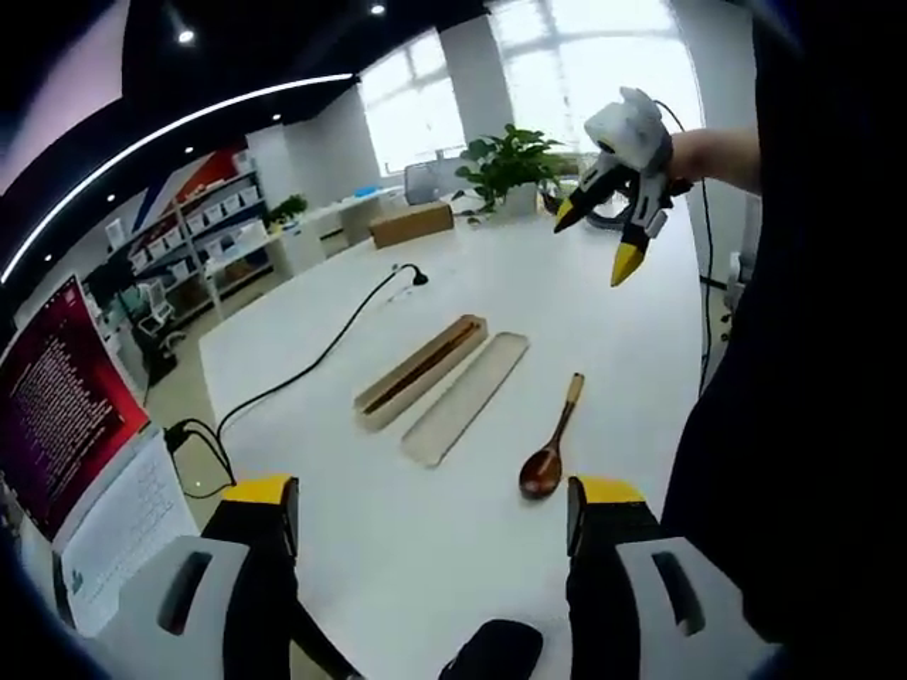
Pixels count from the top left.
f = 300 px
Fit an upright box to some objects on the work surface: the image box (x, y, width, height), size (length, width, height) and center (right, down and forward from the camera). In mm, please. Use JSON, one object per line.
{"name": "brown wooden spoon", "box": [519, 373, 65, 127], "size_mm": [175, 37, 19], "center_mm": [120, 97, 299]}

